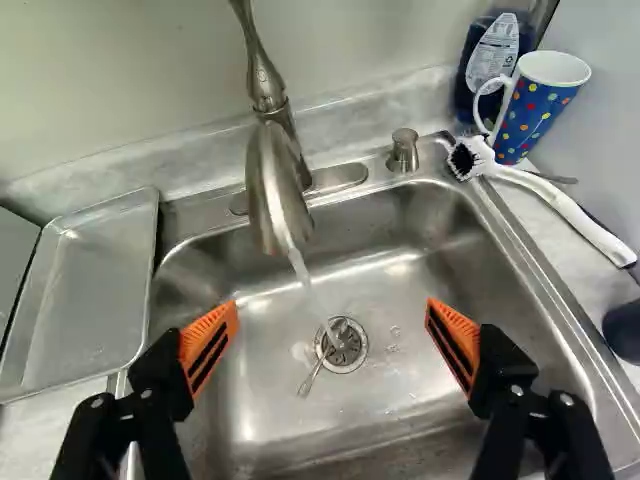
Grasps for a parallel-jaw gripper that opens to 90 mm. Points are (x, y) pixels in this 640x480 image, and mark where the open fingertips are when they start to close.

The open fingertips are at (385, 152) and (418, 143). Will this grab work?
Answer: Yes

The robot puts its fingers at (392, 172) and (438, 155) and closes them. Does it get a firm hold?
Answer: No

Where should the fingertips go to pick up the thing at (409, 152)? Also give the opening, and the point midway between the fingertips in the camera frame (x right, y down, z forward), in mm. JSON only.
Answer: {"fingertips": [[385, 150], [422, 152]], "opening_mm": 63, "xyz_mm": [130, -171, 418]}

